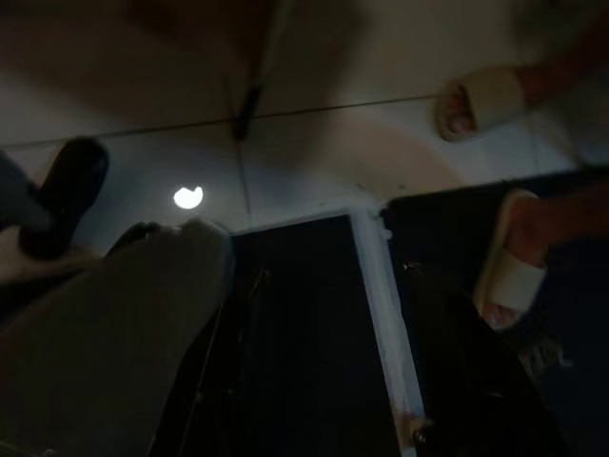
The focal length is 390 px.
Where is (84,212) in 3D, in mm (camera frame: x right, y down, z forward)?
(-333, -17, 582)

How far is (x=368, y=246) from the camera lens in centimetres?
67.2

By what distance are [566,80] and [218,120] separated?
2.162ft

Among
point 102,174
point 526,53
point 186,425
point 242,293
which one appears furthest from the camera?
point 526,53

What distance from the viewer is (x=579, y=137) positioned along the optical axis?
0.824 metres

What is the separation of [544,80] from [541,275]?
0.375 metres

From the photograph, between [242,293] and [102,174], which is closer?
[242,293]

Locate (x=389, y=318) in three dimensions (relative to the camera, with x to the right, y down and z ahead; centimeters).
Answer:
(14.9, 16.4, 67.3)

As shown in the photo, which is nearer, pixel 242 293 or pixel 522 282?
pixel 242 293

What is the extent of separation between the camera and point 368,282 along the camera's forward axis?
2.189ft

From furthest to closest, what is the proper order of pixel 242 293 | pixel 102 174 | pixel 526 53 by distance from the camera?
pixel 526 53 > pixel 102 174 > pixel 242 293

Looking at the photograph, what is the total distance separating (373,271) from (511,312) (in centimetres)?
26.0

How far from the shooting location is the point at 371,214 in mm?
679

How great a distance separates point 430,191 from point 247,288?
665mm

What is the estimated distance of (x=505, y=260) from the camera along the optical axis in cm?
67.6

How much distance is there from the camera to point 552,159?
798 mm

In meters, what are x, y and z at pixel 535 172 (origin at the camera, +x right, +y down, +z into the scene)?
(0.468, -0.104, 0.781)

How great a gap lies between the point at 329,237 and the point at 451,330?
578 mm

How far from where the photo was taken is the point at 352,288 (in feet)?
2.168

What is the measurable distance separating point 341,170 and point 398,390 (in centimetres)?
39.6

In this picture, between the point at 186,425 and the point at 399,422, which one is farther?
the point at 399,422

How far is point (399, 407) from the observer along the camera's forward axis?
2.209 feet

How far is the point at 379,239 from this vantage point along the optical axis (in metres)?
0.677
